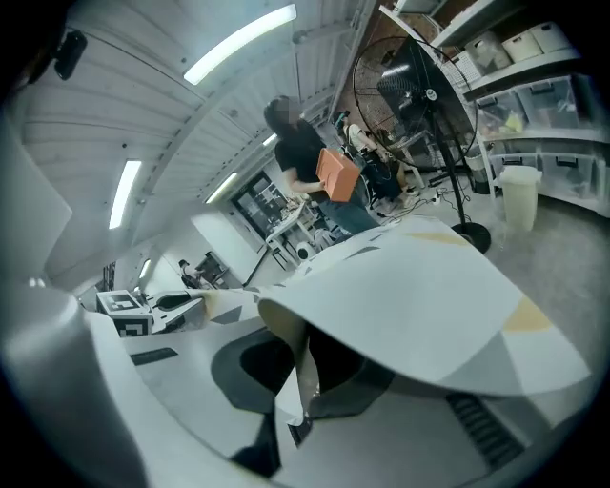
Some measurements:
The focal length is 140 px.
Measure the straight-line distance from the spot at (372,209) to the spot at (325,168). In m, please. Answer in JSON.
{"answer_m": 2.14}
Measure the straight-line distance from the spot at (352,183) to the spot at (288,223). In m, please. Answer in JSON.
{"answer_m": 1.83}
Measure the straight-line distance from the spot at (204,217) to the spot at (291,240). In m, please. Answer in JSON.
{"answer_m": 2.61}
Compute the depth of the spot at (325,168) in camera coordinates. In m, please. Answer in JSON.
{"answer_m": 0.60}
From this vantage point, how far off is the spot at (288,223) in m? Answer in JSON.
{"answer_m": 2.28}
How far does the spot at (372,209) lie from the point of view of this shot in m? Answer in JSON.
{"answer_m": 2.41}
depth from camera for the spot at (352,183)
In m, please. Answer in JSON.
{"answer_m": 0.50}
